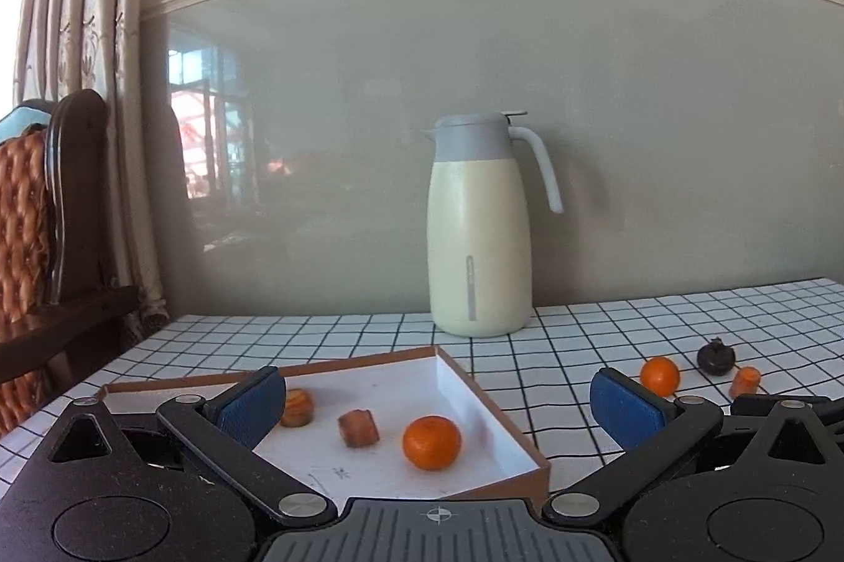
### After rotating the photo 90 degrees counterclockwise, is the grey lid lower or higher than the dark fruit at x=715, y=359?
Lower.

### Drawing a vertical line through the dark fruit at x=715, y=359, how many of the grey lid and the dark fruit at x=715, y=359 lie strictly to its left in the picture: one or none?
One.

